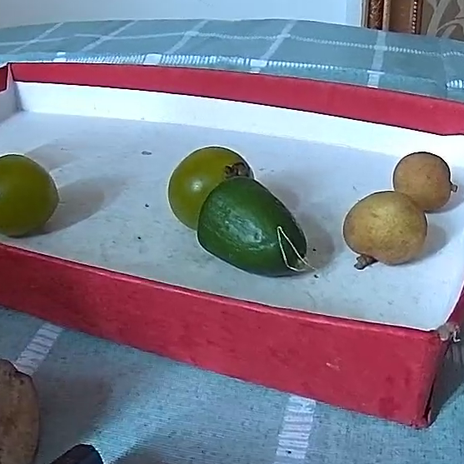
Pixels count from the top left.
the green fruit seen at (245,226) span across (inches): 1.1
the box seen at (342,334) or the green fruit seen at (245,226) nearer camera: box
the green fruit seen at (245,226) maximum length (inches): 1.7
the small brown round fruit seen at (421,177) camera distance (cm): 25.3
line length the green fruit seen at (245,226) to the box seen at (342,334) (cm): 7.4
